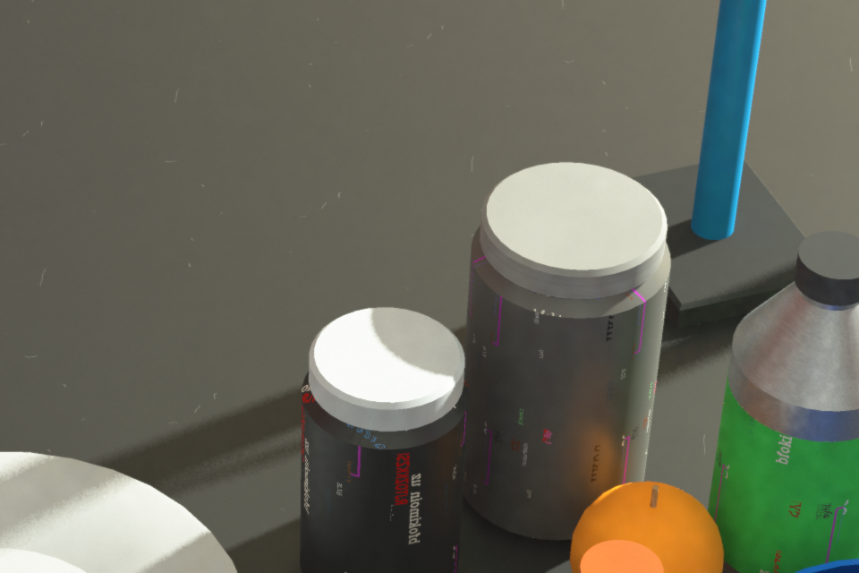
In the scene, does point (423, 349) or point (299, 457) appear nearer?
point (423, 349)

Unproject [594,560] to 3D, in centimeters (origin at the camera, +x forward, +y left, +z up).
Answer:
(94.9, -5.9, -9.8)

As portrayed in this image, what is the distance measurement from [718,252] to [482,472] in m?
0.208

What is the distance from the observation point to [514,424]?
107.0 centimetres

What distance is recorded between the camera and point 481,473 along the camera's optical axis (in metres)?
1.100

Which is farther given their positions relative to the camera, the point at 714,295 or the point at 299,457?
the point at 714,295

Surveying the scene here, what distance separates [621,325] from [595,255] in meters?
0.031

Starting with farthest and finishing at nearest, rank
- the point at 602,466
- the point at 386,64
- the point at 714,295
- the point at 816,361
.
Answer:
the point at 386,64, the point at 714,295, the point at 602,466, the point at 816,361

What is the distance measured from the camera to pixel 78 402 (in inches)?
45.98

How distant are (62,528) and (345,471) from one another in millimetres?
145

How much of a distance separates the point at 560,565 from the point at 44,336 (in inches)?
10.58

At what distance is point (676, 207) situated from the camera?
1.272 metres

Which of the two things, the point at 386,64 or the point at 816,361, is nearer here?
the point at 816,361

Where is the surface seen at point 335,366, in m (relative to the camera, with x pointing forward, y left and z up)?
(1.012, 0.036, -0.031)

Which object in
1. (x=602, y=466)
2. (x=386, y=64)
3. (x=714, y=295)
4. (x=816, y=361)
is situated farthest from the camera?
(x=386, y=64)

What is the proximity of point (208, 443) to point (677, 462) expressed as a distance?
0.673 ft

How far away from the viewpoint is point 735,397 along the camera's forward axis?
40.98 inches

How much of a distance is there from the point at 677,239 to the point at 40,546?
0.348 meters

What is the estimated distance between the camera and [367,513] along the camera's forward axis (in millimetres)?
1028

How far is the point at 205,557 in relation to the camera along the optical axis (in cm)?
107.6

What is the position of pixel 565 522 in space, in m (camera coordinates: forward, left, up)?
(1.098, -0.057, -0.098)

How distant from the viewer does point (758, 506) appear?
1054mm

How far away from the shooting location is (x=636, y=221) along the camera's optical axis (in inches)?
41.12
